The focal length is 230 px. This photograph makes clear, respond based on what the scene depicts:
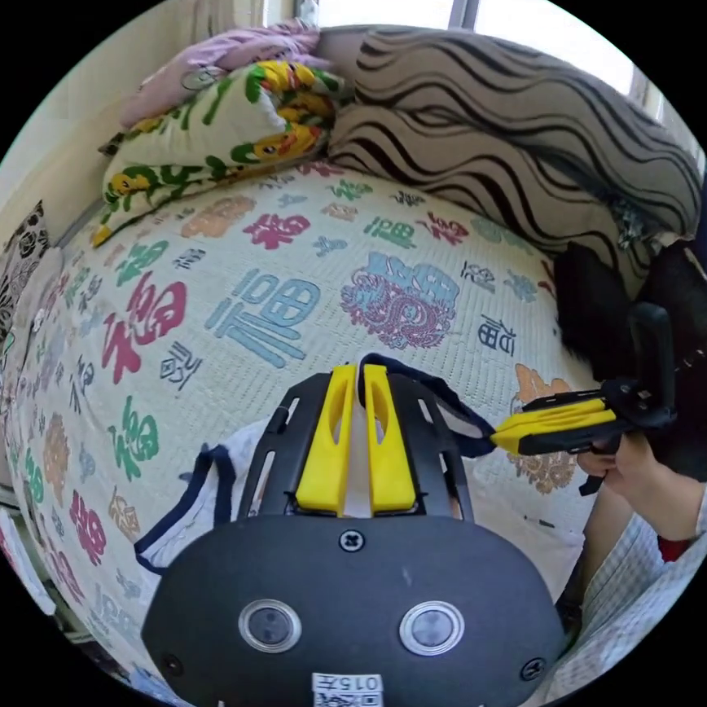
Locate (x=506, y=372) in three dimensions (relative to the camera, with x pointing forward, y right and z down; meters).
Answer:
(0.262, 0.202, 0.024)

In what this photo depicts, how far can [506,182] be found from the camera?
13.65 inches

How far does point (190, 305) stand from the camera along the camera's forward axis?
0.279 metres

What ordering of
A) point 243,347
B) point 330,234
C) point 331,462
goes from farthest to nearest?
point 330,234, point 243,347, point 331,462

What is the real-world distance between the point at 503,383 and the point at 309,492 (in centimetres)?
28.4

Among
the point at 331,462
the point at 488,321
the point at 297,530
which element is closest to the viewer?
the point at 297,530

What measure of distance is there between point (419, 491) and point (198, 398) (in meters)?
0.258

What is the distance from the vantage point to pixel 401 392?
3.88 inches

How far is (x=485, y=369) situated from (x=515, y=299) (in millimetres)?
168

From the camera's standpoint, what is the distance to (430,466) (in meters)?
0.067

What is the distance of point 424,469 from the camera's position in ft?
0.217

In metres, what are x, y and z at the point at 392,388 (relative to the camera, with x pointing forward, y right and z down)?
(0.101, 0.017, 0.016)

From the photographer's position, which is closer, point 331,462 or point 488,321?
point 331,462

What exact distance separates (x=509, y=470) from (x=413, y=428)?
9.05 inches

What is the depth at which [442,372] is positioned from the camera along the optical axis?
0.256 m

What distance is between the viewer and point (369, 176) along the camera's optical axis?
48.2 cm

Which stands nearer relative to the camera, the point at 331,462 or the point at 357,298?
the point at 331,462

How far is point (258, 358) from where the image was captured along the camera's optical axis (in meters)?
0.251

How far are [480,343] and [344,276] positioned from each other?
21.0cm

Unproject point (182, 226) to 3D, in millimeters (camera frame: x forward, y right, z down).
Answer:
(376, -376, -281)

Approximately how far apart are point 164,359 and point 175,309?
3.20 inches

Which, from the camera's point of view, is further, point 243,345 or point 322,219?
point 322,219

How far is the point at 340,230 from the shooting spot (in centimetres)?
36.4
